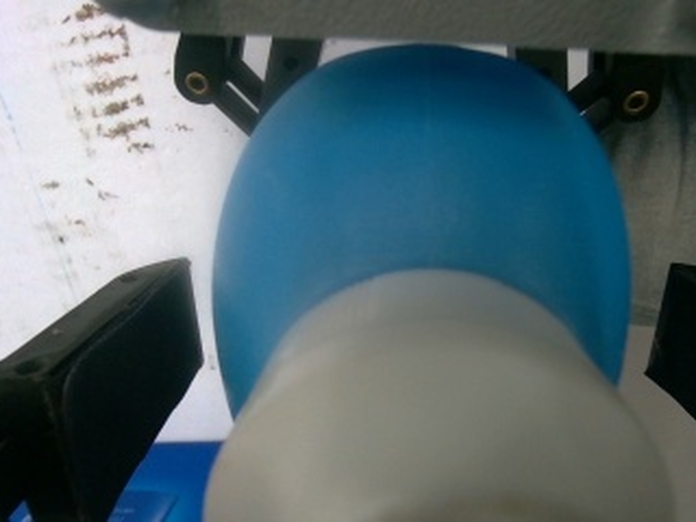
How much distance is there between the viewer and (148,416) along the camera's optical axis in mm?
81

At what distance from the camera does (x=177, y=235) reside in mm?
274

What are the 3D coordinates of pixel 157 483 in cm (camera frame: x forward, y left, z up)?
(29.1, 11.5, -13.5)

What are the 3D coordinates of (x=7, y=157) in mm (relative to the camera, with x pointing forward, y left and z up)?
(271, 187, 57)

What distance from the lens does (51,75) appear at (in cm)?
25.2

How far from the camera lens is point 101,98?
9.93 inches

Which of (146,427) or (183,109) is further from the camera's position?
(183,109)

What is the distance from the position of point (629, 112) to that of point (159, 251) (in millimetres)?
251

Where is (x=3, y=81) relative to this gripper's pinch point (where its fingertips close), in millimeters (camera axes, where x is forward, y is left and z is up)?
(143, 196, 101)

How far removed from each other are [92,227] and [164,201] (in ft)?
0.158

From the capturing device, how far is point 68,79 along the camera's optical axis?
0.251 meters

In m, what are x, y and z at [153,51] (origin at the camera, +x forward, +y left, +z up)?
(0.240, 0.097, 0.105)

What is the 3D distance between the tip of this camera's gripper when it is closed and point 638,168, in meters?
0.311

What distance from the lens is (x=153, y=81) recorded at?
246 millimetres

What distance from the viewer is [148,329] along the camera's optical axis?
80 mm

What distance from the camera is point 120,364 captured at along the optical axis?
0.073m

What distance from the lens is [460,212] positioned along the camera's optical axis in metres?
0.077

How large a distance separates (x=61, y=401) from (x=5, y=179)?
0.272 metres

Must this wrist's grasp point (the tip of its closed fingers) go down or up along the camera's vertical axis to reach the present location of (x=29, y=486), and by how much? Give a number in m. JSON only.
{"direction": "down", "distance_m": 0.021}

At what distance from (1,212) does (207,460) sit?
0.192 m

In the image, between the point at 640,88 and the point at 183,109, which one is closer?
the point at 640,88

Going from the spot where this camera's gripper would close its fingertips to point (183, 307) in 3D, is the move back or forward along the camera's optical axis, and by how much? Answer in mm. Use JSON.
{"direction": "back", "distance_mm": 21}

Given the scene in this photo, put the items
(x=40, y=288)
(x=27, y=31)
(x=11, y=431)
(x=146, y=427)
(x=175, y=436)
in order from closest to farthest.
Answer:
1. (x=11, y=431)
2. (x=146, y=427)
3. (x=27, y=31)
4. (x=40, y=288)
5. (x=175, y=436)

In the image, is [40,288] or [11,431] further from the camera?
[40,288]

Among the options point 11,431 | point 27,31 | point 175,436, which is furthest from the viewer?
point 175,436

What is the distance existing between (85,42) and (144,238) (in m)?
0.103

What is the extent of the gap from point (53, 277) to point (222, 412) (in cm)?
13.2
